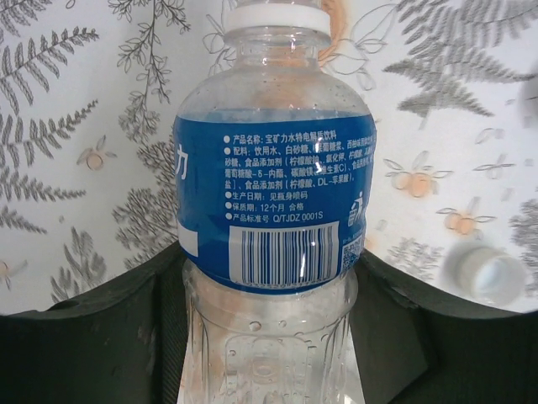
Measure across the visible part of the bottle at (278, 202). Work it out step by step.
Physical span ≈ 5.4 cm
Edges: (179, 202), (366, 202)
Span in pixels = 366 - 179 = 187 px
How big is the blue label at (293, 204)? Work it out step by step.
Physical span ≈ 5.4 cm
Edges: (179, 206), (367, 203)
Span in pixels = √((367 - 179)² + (206 - 203)²) = 188 px
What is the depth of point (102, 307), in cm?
7.3
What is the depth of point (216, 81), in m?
0.09
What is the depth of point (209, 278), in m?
0.09
